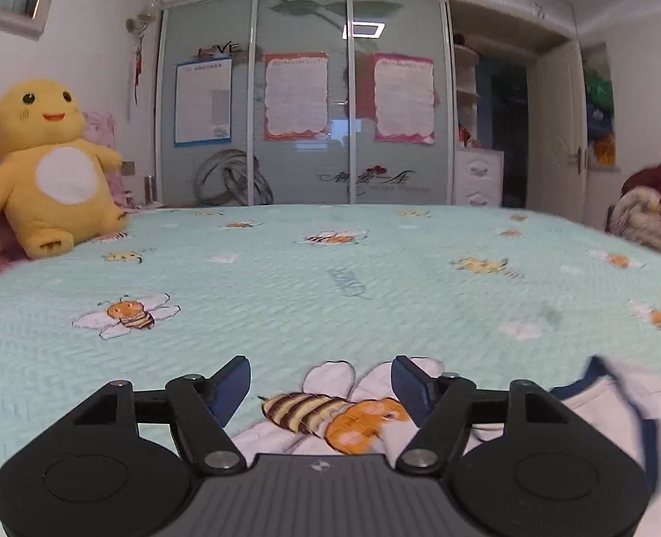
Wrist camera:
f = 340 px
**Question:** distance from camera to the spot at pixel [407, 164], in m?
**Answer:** 2.112 m

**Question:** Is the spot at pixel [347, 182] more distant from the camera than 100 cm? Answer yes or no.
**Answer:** yes

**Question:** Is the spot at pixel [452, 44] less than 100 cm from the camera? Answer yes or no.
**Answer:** no

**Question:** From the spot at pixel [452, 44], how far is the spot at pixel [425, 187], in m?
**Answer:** 1.083 m

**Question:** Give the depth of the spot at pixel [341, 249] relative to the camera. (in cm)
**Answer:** 65.4 cm

